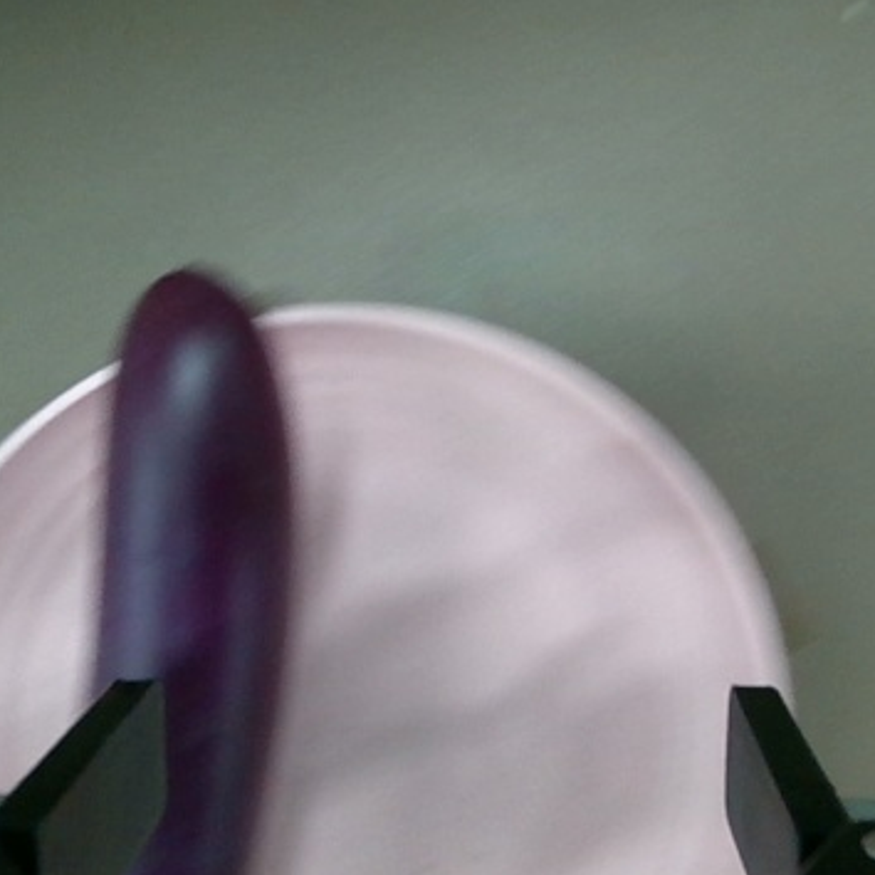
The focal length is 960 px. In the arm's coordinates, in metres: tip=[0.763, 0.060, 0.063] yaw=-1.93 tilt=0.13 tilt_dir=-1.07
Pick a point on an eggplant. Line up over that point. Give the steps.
Eggplant: at (196, 552)
Where the gripper would land: (443, 603)
Error right in the image ≈ -0.046 m
Error up in the image ≈ 0.024 m
Image right, in the arm's axes = (cos(yaw), sin(yaw)) = (cos(-1.93), sin(-1.93)) = (-0.352, -0.936)
Image up, in the arm's axes = (-sin(yaw), cos(yaw)) = (0.936, -0.352)
Move = error right × image right + error up × image up = -0.046 × (-0.352, -0.936) + 0.024 × (0.936, -0.352) = (0.039, 0.035) m
Target = tip + move = (0.763, 0.060) + (0.039, 0.035) = (0.802, 0.095) m
Length of the move = √(0.039² + 0.035²) = 0.052 m
Lined up to begin with (within 0.02 m)? 0.052 ≥ 0.02, so no
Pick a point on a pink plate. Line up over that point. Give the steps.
Pink plate: at (532, 601)
Where the gripper would land: (443, 603)
Error right in the image ≈ 0.021 m
Error up in the image ≈ 0.000 m
Image right, in the arm's axes = (cos(yaw), sin(yaw)) = (cos(-1.93), sin(-1.93)) = (-0.352, -0.936)
Image up, in the arm's axes = (-sin(yaw), cos(yaw)) = (0.936, -0.352)
Move = error right × image right + error up × image up = 0.021 × (-0.352, -0.936) + 0.000 × (0.936, -0.352) = (-0.007, -0.020) m
Target = tip + move = (0.763, 0.060) + (-0.007, -0.020) = (0.756, 0.040) m
Length of the move = √((-0.007)² + (-0.020)²) = 0.021 m
Lined up to begin with (within 0.02 m)? 0.021 ≥ 0.02, so no
